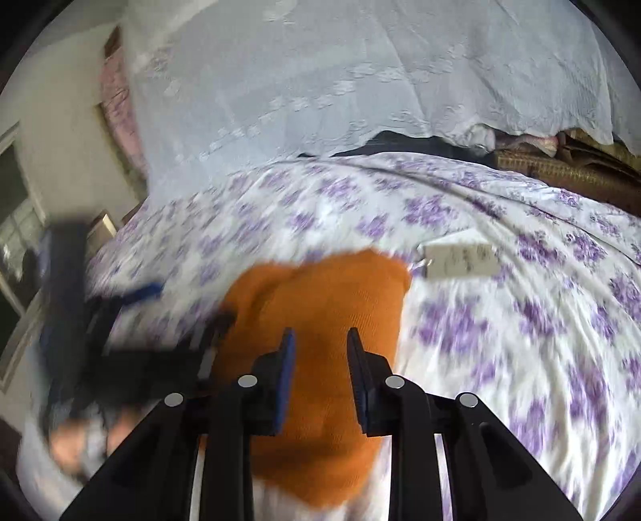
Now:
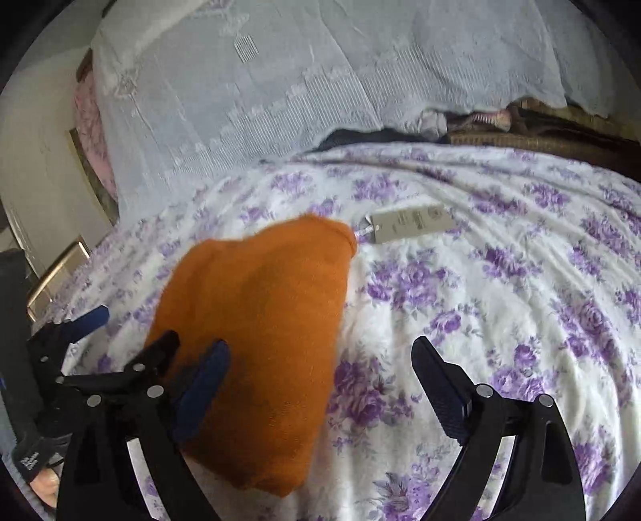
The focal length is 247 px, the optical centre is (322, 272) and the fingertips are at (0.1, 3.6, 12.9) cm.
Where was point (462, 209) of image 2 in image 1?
[508, 252]
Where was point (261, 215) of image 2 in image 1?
[310, 226]
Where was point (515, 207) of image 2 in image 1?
[555, 258]
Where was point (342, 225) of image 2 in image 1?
[398, 266]
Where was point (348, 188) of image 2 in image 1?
[399, 207]
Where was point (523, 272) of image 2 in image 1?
[551, 331]
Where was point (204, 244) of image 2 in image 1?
[260, 267]
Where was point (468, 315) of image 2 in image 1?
[501, 368]
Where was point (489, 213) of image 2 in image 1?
[532, 260]
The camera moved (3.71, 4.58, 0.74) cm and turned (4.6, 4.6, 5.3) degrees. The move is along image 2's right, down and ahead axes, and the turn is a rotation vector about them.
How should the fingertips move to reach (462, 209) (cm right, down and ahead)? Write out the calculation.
Match in image 1: (508, 252)
Lens distortion: large, but it mostly cancels out here
Without the rotation = (508, 252) rotated by (-4.6, -4.6, -5.3) degrees = (476, 257)
Disparity in y = 257 − 209 = 48 px
Pixels from centre = 257 − 272 = -15 px
Depth = (focal length × move down − pixels from centre × move ahead) / disparity = (247 × 4.58 − (-15) × 0.74) / 48 = (1131.26 − (-11.1)) / 48 = 1142.36 / 48 = 23.8 cm
Right of the camera ≈ 15.7 cm
Down from the camera ≈ -7.1 cm
Offset = (right, down, depth) − fingertips = (15.7, -7.1, 23.8) − (0.1, 3.6, 12.9) = (15.6, -10.7, 10.9) cm
If I closed now, would that point be between the fingertips? no
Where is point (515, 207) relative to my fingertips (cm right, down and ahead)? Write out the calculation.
Match in image 1: (555, 258)
Lens distortion: too large to triangulate
Depth ≈ 19.9 cm
Right of the camera ≈ 20.9 cm
Down from the camera ≈ -7.0 cm
Offset = (right, down, depth) − fingertips = (20.9, -7.0, 19.9) − (0.1, 3.6, 12.9) = (20.8, -10.6, 7.0) cm
If I closed now, would that point be between the fingertips? no
